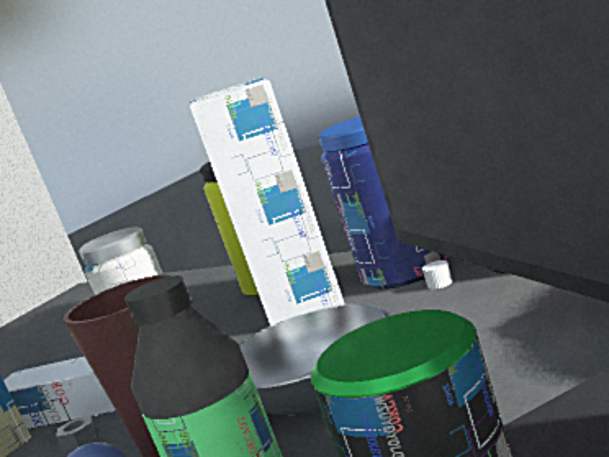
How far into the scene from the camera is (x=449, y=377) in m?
0.35

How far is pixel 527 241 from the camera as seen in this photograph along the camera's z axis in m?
0.48

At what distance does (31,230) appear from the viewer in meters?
1.17

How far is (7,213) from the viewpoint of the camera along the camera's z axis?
45.14 inches

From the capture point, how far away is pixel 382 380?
34.4 cm

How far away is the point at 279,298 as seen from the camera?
0.78m

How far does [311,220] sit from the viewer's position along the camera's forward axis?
0.77 metres

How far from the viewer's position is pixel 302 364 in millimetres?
660

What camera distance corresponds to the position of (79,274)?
121.7cm
